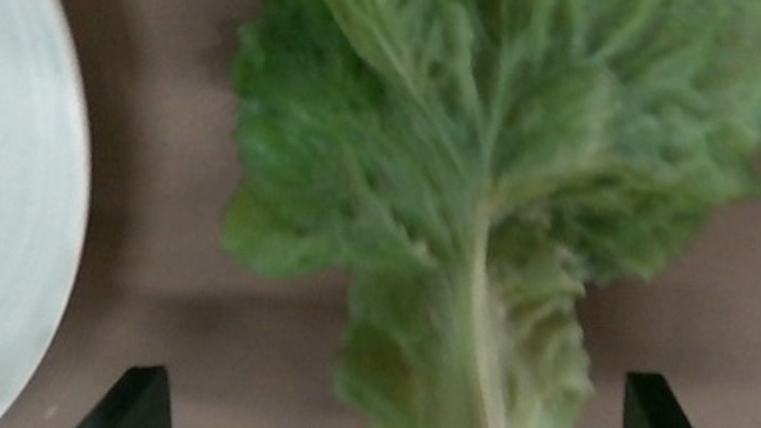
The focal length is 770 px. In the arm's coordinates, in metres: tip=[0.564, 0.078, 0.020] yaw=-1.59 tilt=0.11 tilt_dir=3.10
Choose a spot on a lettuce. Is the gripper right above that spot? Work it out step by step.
Lettuce: at (522, 52)
Spot straight below the gripper: (404, 386)
Offset right in the image ≈ 0.026 m
Offset up in the image ≈ 0.072 m
Image right, in the arm's axes = (cos(yaw), sin(yaw)) = (cos(-1.59), sin(-1.59)) = (-0.019, -1.000)
Image up, in the arm's axes = (-sin(yaw), cos(yaw)) = (1.000, -0.019)
Move = offset right · image right + offset up · image up = 0.026 · (-0.019, -1.000) + 0.072 · (1.000, -0.019) = (0.072, -0.027) m
Target = tip + move = (0.564, 0.078) + (0.072, -0.027) = (0.636, 0.051) m
Length of the move = √(0.072² + (-0.027)²) = 0.077 m
Lined up (within 0.02 m)? 0.077 ≥ 0.02, so no
